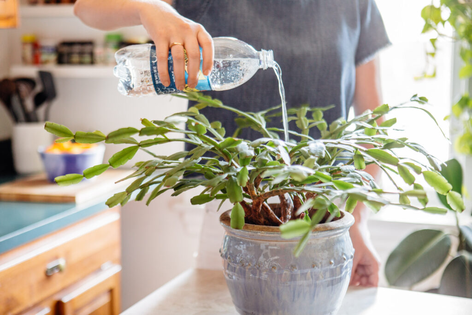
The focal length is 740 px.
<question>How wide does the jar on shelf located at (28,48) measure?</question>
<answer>Maybe 0.04 m.</answer>
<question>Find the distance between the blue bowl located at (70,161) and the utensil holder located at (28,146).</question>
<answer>Around 0.24 m, point to point.</answer>
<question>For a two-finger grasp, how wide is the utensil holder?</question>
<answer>Close to 0.12 m.</answer>
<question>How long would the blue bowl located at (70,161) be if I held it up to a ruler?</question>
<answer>That's around 0.16 m.</answer>
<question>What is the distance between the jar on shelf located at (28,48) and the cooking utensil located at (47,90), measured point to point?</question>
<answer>Somewhere around 0.15 m.</answer>
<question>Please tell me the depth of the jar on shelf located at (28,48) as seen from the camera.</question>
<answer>Maybe 2.24 m.</answer>
